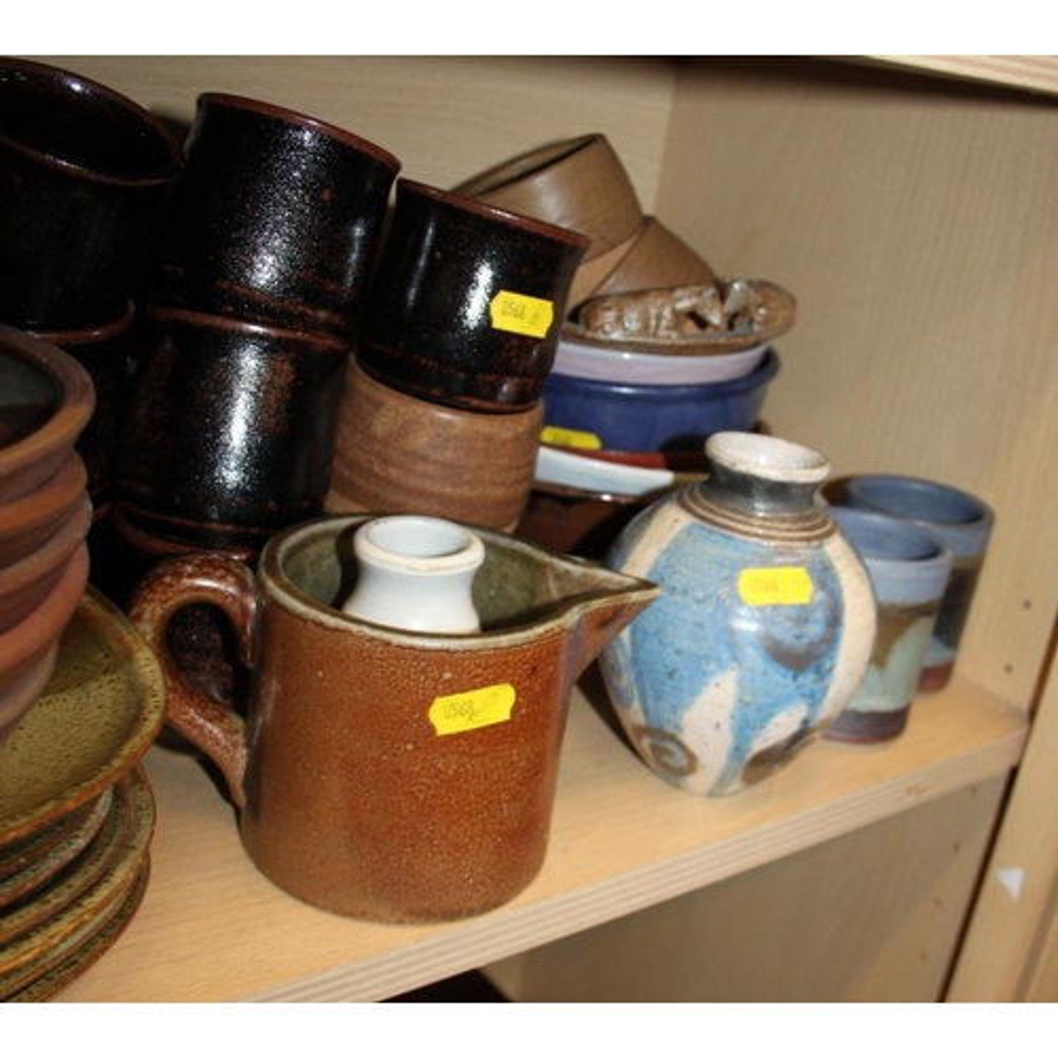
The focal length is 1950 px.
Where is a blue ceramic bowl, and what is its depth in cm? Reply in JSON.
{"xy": [652, 411], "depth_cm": 86.2}
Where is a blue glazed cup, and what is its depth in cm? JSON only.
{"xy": [898, 618], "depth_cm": 84.0}
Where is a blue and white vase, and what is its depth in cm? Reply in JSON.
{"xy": [741, 618], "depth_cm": 75.8}
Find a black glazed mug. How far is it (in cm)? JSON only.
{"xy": [274, 219], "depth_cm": 70.1}
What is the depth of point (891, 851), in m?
0.961
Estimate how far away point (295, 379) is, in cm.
72.5
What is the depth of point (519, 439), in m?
0.779
